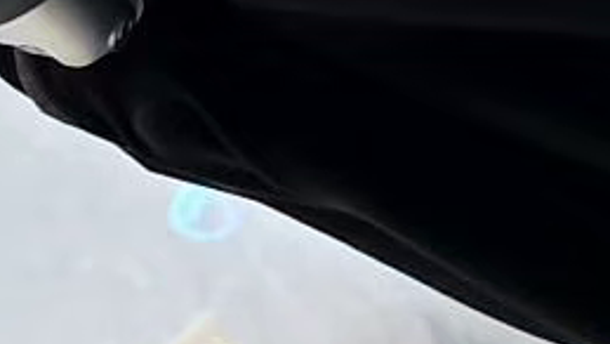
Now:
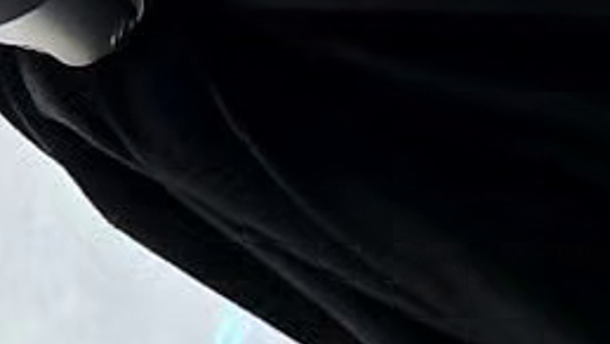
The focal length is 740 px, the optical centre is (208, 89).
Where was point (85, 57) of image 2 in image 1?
on the gripper
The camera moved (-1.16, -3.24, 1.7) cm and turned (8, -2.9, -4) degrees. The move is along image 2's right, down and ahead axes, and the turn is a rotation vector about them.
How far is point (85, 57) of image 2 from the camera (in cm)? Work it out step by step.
Match in image 1: it moves with the camera, so can't triangulate
Depth ≈ 11.1 cm
